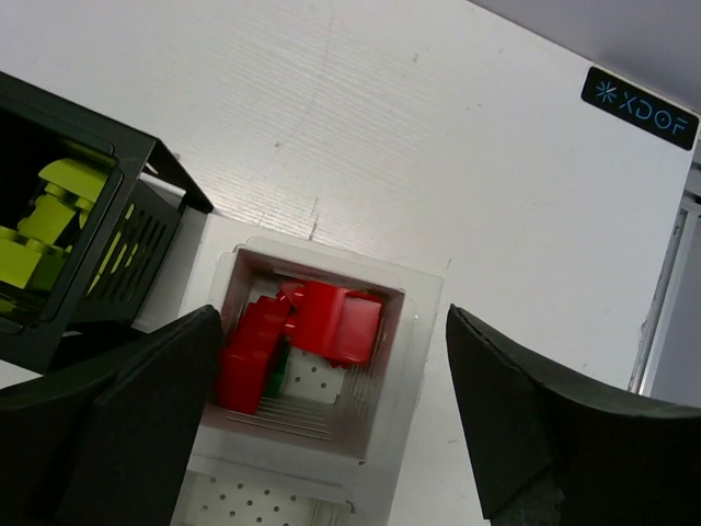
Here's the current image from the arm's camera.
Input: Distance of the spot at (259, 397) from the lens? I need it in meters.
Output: Looks like 0.202 m.
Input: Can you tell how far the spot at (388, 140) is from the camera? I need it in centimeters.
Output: I'd estimate 33.1 cm.
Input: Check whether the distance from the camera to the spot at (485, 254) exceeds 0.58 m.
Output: No.
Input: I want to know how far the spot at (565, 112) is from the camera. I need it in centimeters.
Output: Roughly 35.4 cm from the viewpoint.
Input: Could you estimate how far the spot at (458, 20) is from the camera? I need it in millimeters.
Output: Close to 348 mm.
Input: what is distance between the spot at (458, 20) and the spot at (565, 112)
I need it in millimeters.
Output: roughly 117 mm
